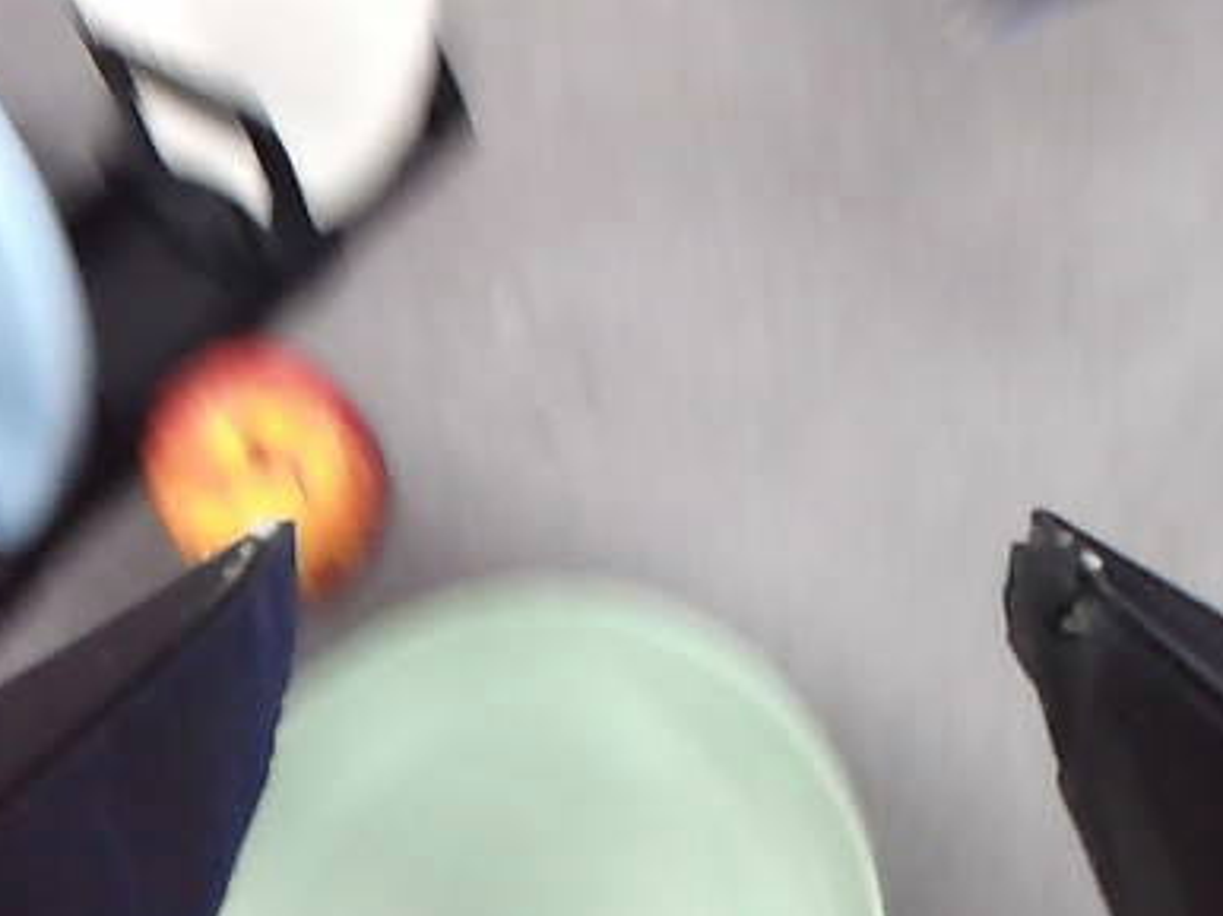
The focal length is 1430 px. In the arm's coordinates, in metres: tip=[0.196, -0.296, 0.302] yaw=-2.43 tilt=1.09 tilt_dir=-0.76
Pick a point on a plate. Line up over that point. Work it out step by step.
Plate: pixel (546, 825)
Where the gripper would land: below the picture
Gap right in the picture ≈ -0.089 m
Gap up in the picture ≈ 0.087 m
Picture right, in the arm's axes = (cos(yaw), sin(yaw)) = (cos(-2.43), sin(-2.43)) = (-0.757, -0.653)
Picture up, in the arm's axes = (-sin(yaw), cos(yaw)) = (0.653, -0.757)
Move = gap right · picture right + gap up · picture up = -0.089 · (-0.757, -0.653) + 0.087 · (0.653, -0.757) = (0.124, -0.008) m
Goal = tip + move = (0.196, -0.296) + (0.124, -0.008) = (0.320, -0.304) m
Distance to move = √(0.124² + (-0.008)²) = 0.124 m
Already lined up (within 0.02 m)? 0.124 ≥ 0.02, so no
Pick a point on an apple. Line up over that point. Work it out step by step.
Apple: pixel (264, 458)
Where the gripper would land: below the picture
Gap right in the picture ≈ -0.164 m
Gap up in the picture ≈ 0.177 m
Picture right, in the arm's axes = (cos(yaw), sin(yaw)) = (cos(-2.43), sin(-2.43)) = (-0.757, -0.653)
Picture up, in the arm's axes = (-sin(yaw), cos(yaw)) = (0.653, -0.757)
Move = gap right · picture right + gap up · picture up = -0.164 · (-0.757, -0.653) + 0.177 · (0.653, -0.757) = (0.240, -0.027) m
Goal = tip + move = (0.196, -0.296) + (0.240, -0.027) = (0.436, -0.323) m
Distance to move = √(0.240² + (-0.027)²) = 0.242 m
Already lined up (within 0.02 m)? 0.242 ≥ 0.02, so no
